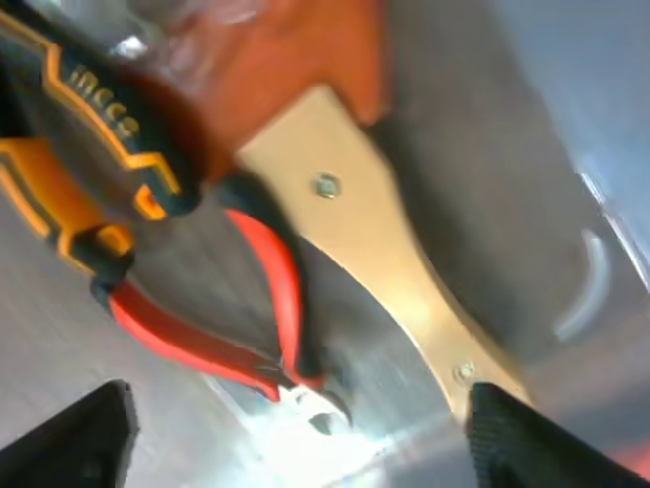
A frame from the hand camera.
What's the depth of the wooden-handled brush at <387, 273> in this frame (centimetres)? 13.9 cm
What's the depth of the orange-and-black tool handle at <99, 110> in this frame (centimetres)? 12.0 cm
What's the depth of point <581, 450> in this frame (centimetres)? 6.7 cm
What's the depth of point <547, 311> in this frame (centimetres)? 16.3 cm
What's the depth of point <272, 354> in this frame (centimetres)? 17.6 cm
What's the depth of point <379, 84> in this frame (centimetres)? 12.7 cm
